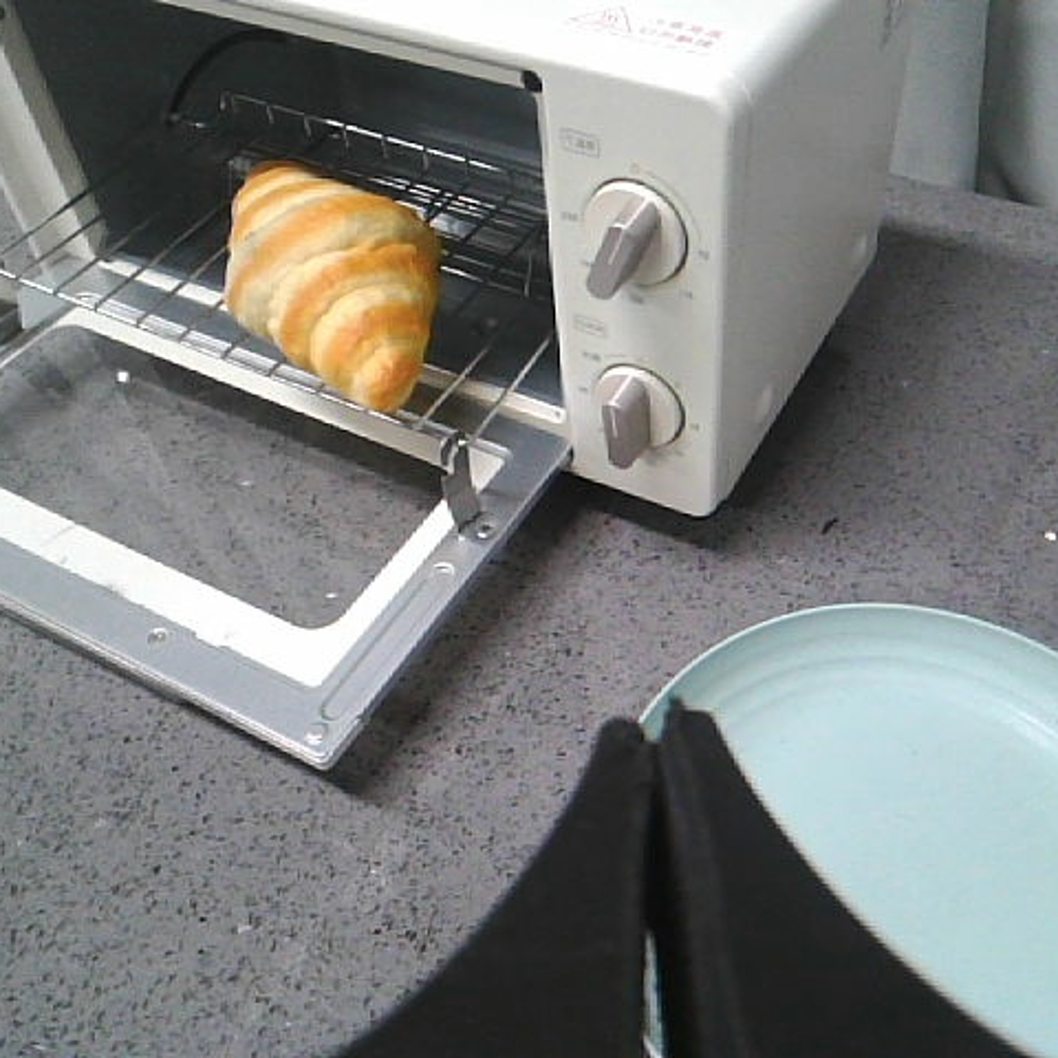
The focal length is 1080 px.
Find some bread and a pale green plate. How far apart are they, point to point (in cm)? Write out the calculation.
Bread: at (336, 278), depth ~ 39.5 cm
Pale green plate: at (990, 838), depth ~ 35.9 cm
Difference across the image ~ 29.8 cm
Depth difference = 39.5 - 35.9 = 3.6 cm
Straight-line distance = sqrt(difference across the image**2 + depth difference**2) = sqrt(29.8**2 + 3.6**2) = 30.0 cm
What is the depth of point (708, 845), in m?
0.09
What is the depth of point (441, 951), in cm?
34.0
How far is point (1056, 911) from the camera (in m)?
0.34
